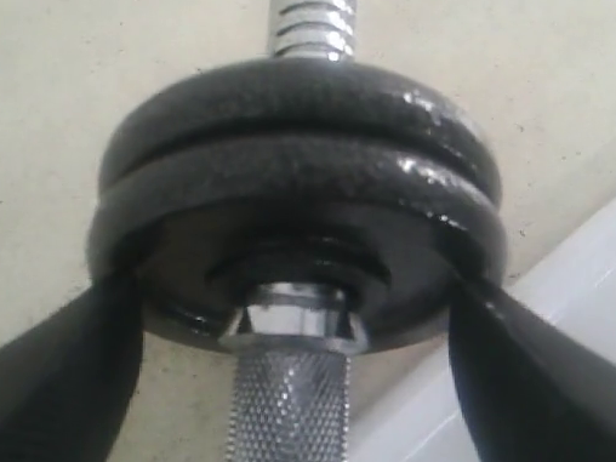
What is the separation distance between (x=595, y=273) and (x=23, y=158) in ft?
0.604

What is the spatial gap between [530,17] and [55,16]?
0.571 feet

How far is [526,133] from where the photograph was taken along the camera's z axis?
0.205 m

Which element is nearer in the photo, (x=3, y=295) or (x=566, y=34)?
(x=3, y=295)

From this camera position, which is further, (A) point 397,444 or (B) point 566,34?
(B) point 566,34

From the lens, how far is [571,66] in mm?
216

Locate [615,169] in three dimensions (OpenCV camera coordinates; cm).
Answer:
(10.4, -2.1, 20.3)

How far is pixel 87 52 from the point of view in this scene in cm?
20.4

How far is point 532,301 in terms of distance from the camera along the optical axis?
0.608 ft

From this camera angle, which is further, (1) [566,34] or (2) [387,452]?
(1) [566,34]

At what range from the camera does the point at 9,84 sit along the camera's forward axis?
0.198 metres

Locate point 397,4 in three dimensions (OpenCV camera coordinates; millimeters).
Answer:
(34, -85, 219)

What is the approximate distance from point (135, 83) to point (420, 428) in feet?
0.463

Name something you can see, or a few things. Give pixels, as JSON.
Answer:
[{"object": "knurled handle", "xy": [286, 428]}]

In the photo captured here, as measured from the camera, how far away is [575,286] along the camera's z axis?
0.188 metres

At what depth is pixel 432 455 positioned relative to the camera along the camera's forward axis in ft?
0.559

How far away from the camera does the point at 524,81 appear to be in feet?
0.694

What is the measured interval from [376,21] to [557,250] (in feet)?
0.336
